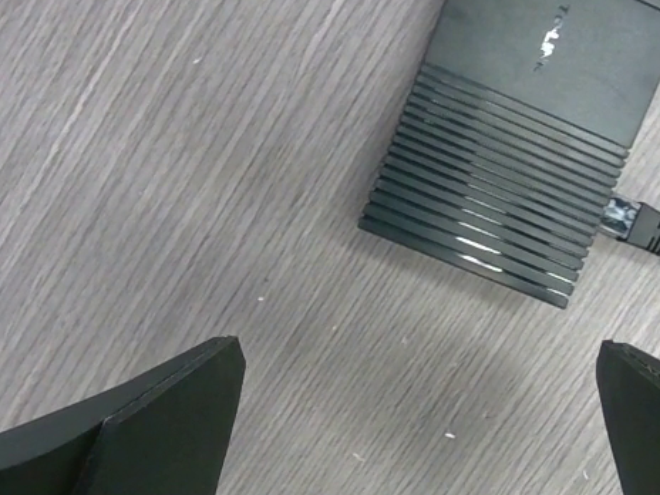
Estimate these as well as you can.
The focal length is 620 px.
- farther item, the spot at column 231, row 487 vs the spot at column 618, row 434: the spot at column 231, row 487
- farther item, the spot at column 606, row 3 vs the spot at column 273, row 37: the spot at column 273, row 37
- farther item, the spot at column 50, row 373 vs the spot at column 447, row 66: the spot at column 50, row 373
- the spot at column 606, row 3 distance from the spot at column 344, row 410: 148 millimetres
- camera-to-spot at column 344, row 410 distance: 206 millimetres
